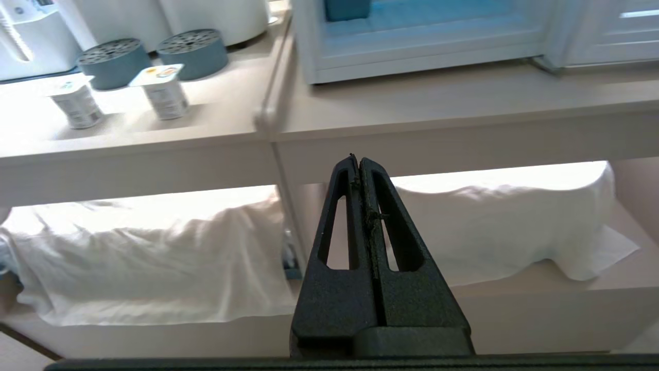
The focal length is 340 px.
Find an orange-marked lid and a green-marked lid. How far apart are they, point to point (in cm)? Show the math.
Orange-marked lid: pixel (162, 73), depth ≈ 48.4 cm
Green-marked lid: pixel (75, 102), depth ≈ 49.1 cm
Gap in the image plane ≈ 13.9 cm
Depth gap = 49.1 - 48.4 = 0.7 cm
Distance = sqrt(gap in the image plane^2 + depth gap^2) = sqrt(13.9^2 + 0.7^2) = 13.9 cm
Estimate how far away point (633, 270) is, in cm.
78.5
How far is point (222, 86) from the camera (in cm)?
56.9
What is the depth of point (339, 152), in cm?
47.3
